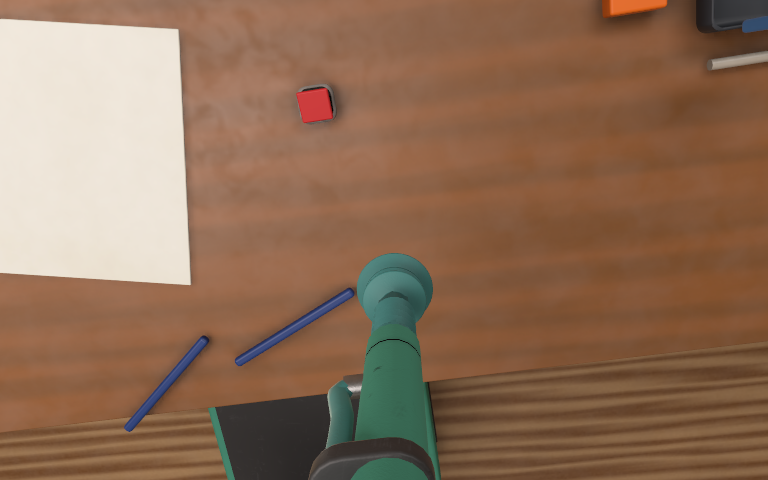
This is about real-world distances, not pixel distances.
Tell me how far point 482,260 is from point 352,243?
138mm

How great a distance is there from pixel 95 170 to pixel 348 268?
0.909ft

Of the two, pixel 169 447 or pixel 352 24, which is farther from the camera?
pixel 169 447

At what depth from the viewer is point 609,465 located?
1.506m

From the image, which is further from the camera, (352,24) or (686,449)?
(686,449)

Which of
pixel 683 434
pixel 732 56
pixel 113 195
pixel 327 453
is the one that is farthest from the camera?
pixel 683 434

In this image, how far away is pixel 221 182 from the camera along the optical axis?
0.546m

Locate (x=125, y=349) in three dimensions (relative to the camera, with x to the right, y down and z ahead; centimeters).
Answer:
(-29.3, 12.4, 60.4)

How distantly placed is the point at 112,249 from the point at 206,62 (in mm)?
223

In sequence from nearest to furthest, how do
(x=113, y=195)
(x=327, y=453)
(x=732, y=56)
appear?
1. (x=327, y=453)
2. (x=732, y=56)
3. (x=113, y=195)

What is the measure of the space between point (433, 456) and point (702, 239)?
85.3cm

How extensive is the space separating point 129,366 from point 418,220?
371mm

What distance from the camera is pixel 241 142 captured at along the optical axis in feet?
1.753

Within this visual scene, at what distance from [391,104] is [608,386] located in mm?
1215

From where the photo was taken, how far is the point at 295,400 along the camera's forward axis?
1.177 m

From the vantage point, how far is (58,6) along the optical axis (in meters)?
0.504

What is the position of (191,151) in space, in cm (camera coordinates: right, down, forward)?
(-19.5, -9.0, 53.8)

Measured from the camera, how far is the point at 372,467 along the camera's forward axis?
4.33 inches

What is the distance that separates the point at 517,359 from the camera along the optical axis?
1.944 feet

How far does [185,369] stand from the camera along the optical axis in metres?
0.602

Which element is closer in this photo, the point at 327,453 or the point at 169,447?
the point at 327,453

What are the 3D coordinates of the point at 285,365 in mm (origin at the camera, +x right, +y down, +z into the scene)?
(-112, 142, 603)

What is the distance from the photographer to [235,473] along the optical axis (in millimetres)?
1237
